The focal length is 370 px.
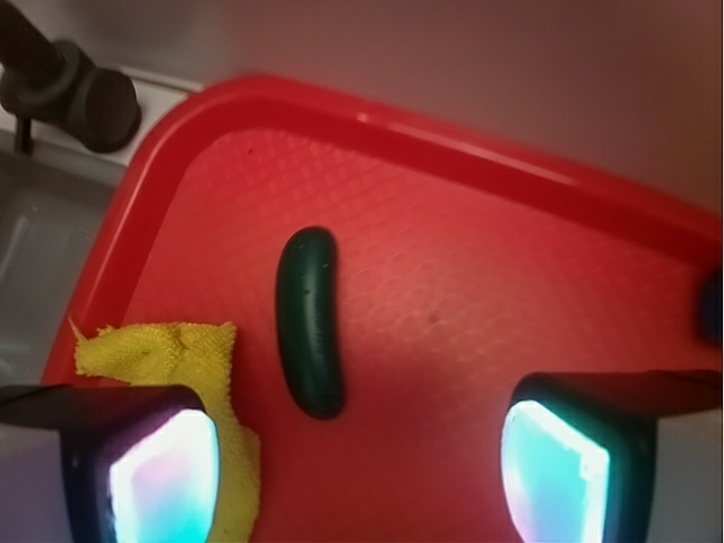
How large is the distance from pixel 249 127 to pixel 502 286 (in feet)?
0.516

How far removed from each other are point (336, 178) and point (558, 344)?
0.444 feet

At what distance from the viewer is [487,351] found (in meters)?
0.174

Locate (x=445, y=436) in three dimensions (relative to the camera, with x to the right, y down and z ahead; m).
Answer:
(0.047, 0.073, 0.170)

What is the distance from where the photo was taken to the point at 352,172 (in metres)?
0.194

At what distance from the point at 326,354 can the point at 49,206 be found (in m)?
0.213

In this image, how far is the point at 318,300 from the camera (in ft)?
0.558

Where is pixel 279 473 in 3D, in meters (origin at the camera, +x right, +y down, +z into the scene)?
(-0.030, 0.093, 0.173)

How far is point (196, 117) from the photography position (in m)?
0.199

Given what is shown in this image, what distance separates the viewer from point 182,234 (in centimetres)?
19.6

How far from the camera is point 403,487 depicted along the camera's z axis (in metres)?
0.169

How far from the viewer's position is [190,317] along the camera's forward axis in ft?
0.619

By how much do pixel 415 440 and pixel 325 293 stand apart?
0.080 meters

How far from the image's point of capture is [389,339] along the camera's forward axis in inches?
7.03

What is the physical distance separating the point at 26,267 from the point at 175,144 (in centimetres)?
13.8

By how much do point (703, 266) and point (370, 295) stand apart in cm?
16.5

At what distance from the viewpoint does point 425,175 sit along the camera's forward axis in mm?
191

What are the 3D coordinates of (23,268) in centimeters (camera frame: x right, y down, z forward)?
(-21.1, -0.5, 23.0)
